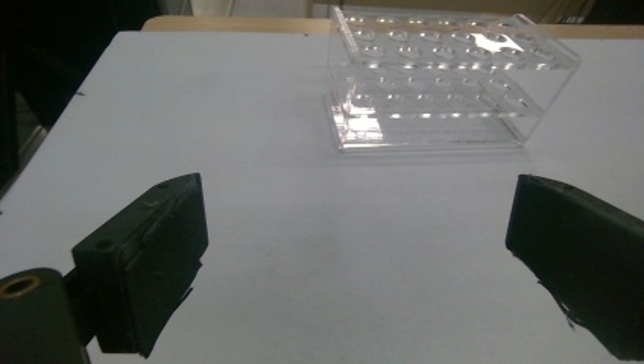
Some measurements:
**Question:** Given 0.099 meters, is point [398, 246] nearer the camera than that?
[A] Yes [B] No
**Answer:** B

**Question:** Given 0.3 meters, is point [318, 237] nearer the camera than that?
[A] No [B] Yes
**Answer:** B

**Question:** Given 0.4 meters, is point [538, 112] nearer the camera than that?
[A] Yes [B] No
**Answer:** A

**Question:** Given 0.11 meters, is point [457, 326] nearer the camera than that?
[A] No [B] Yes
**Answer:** A

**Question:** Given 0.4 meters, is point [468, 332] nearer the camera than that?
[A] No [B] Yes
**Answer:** B

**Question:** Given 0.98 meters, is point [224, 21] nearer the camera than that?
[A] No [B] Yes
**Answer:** B

